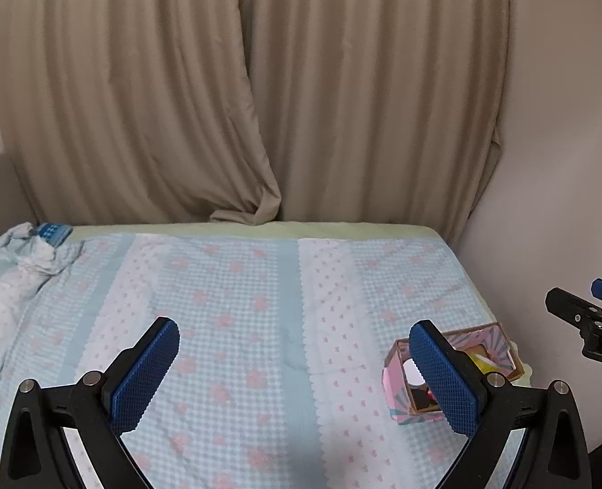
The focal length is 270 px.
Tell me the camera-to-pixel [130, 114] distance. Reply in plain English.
Looks like 75.5 cm.
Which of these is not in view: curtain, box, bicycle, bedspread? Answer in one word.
Bicycle
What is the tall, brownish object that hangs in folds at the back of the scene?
It is a curtain.
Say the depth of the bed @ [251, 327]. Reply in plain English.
The bed @ [251, 327] sits about 68.6 cm away.
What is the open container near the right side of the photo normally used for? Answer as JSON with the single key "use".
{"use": "holding or storing small items"}
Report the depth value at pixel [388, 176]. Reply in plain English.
Roughly 100.2 cm.
